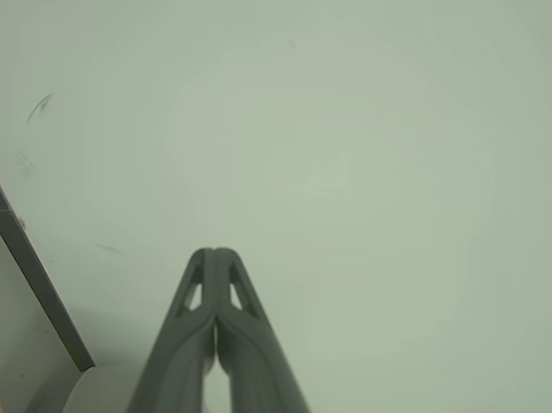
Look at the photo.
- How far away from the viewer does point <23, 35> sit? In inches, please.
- 17.4 inches.
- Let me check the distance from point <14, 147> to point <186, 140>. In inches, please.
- 10.5 inches.
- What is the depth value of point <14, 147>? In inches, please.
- 20.8 inches.
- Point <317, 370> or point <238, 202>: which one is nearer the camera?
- Point <238, 202>.
